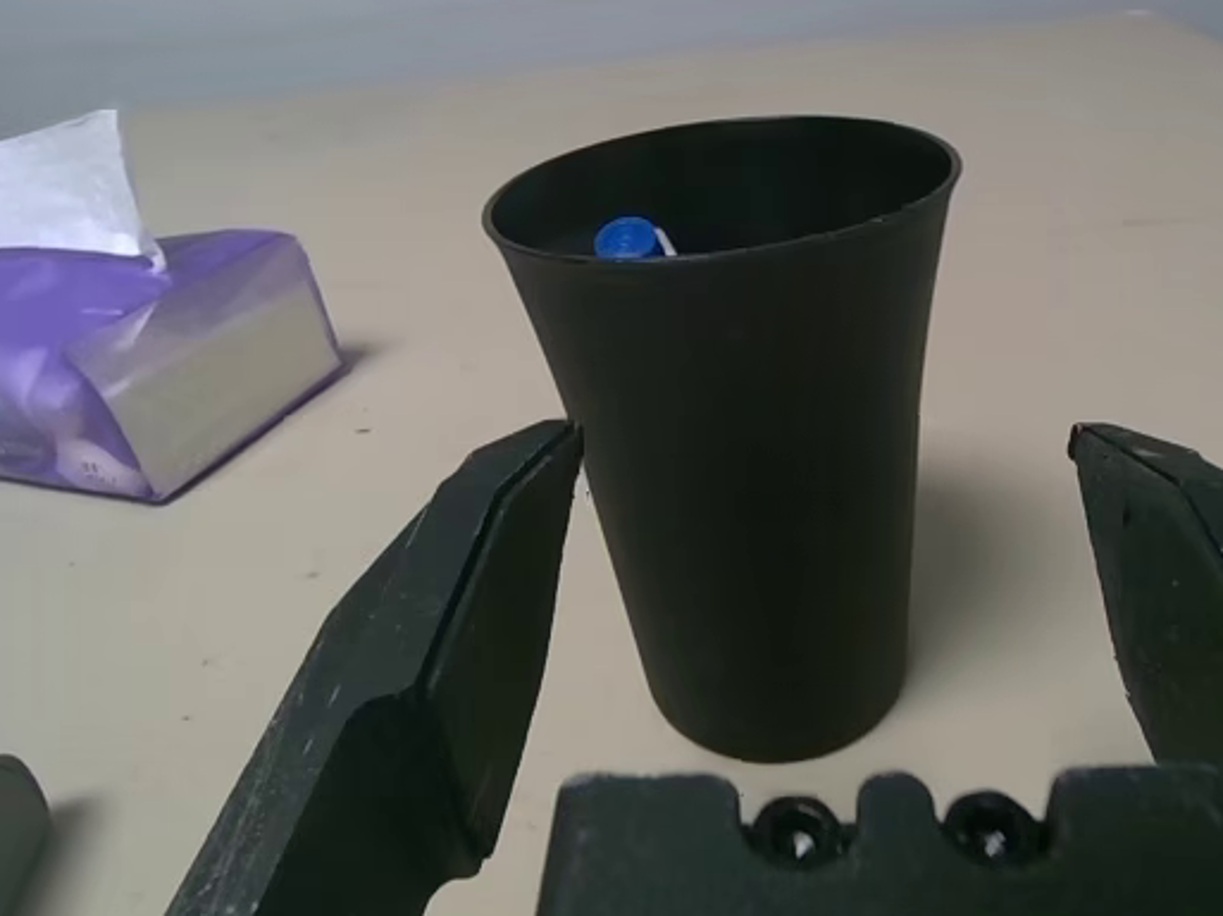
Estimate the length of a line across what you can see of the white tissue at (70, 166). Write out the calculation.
Real span ≈ 4.5 cm
Edge pixels: (70, 122), (70, 249)
Apparent span = 249 − 122 = 127 px
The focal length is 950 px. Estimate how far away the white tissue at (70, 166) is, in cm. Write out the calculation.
Distance from the camera = focal length × real span / apparent span = 950 × 4.5 / 127 = 33.7 cm
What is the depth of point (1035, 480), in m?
0.27
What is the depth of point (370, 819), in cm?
7.5
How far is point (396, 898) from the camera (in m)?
0.08
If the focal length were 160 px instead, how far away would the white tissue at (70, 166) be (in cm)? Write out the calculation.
Distance from the camera = focal length × real span / apparent span = 160 × 4.5 / 127 = 5.7 cm
